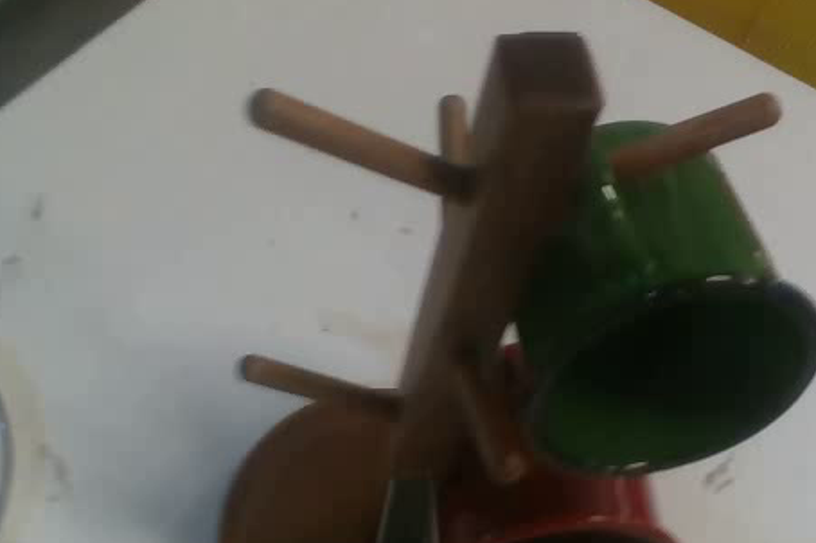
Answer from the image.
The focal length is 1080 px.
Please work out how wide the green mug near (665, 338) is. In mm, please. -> 74 mm
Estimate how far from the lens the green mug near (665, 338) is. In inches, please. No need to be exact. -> It's about 14 in away.
